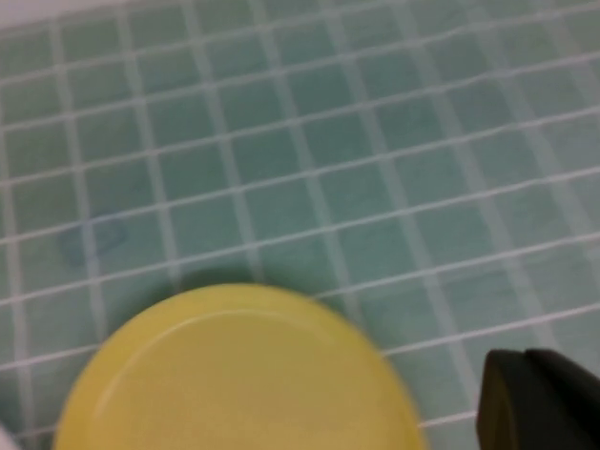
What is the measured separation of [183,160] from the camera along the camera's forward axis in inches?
15.96

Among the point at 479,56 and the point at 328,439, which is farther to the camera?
the point at 479,56

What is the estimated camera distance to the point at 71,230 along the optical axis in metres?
0.39

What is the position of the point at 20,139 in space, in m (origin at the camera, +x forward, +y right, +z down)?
(0.416, -0.201, -0.062)

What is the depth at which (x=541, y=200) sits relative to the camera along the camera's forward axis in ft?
1.26

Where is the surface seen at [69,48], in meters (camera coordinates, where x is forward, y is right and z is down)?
(0.443, -0.176, -0.135)

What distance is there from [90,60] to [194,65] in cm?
8.0

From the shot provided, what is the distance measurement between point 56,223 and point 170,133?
9.9 centimetres

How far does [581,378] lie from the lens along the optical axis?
0.325ft

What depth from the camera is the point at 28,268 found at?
0.38m

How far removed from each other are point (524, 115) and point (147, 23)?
288 mm

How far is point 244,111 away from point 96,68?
0.12 meters

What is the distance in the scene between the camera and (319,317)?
34.4 cm

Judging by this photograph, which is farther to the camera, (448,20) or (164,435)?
(448,20)

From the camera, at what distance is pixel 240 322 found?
354 millimetres

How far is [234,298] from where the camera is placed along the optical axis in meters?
0.35
